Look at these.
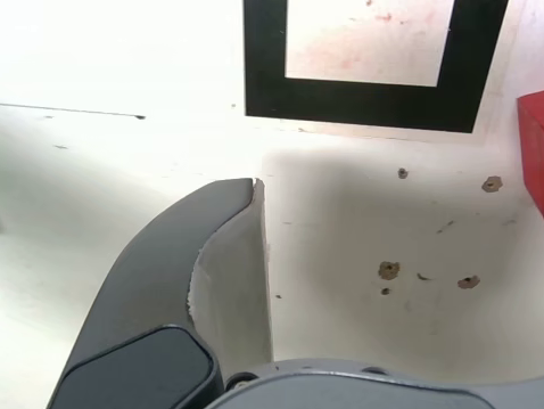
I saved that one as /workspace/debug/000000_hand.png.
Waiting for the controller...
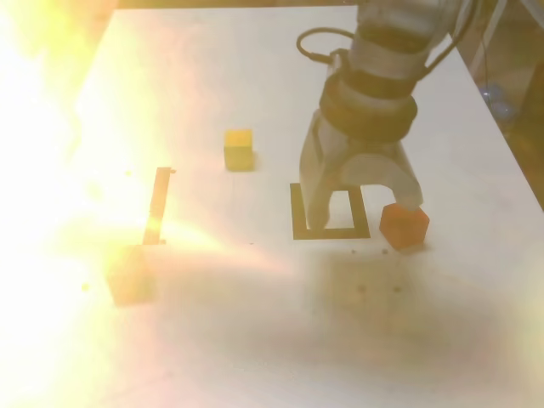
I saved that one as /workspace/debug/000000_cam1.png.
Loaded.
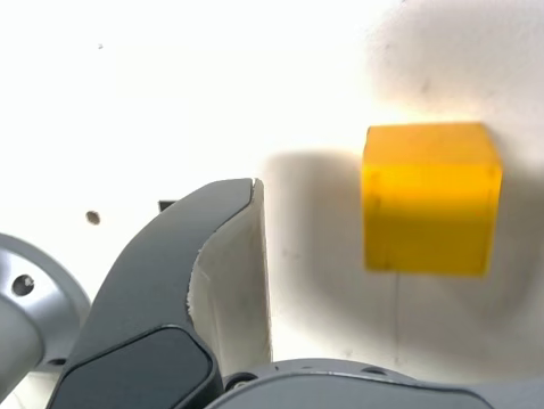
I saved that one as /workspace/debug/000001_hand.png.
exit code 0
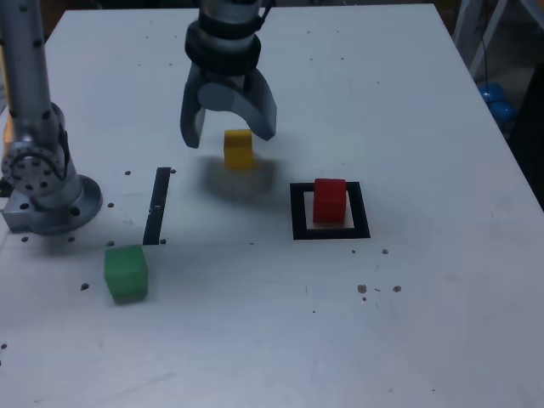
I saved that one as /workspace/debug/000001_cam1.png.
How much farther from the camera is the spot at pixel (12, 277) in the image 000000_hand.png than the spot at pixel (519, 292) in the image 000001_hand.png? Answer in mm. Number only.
103
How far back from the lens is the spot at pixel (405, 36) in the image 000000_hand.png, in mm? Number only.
176
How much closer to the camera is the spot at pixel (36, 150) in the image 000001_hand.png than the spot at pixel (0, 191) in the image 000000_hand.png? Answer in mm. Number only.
38
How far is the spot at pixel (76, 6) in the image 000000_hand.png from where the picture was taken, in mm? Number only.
194
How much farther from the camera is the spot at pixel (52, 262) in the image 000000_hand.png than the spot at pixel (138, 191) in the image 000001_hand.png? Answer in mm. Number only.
64
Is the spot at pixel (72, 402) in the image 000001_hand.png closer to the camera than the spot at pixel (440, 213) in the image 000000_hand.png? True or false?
True.
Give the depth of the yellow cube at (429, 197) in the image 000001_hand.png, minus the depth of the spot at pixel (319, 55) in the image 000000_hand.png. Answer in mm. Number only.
-44
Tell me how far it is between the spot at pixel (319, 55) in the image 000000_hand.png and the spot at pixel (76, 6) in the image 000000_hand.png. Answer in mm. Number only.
108
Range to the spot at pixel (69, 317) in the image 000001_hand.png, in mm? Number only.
256
